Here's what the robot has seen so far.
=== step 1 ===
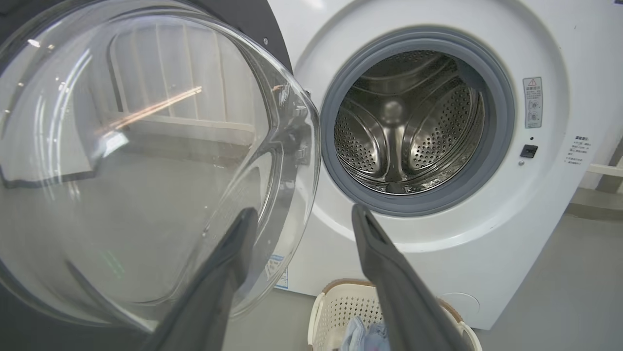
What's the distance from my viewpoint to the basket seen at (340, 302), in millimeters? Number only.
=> 533
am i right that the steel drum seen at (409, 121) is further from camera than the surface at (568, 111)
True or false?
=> true
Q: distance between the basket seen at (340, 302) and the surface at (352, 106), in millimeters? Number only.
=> 504
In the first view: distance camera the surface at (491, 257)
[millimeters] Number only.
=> 460
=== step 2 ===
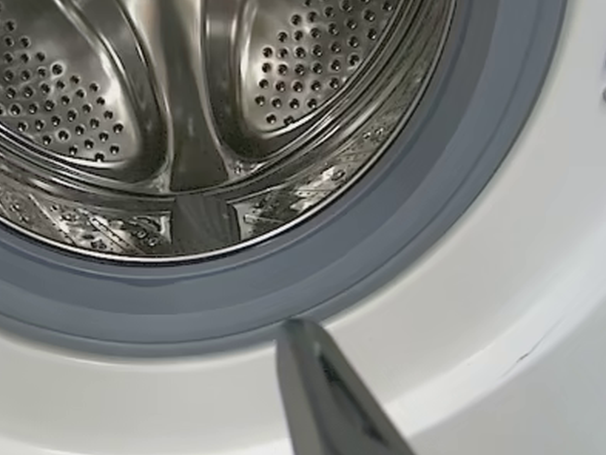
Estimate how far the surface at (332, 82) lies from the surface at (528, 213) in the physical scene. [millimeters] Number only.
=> 308
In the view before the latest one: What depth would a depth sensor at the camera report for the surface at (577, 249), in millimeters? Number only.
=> 831
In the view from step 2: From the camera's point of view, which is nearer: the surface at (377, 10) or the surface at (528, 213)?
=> surface at (528, 213)
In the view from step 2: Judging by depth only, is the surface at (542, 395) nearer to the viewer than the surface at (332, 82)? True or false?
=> true
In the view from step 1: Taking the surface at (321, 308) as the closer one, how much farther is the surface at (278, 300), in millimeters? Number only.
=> 143
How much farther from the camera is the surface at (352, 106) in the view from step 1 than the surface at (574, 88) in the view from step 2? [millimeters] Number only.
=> 354
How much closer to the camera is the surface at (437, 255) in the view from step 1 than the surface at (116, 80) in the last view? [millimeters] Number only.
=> 118
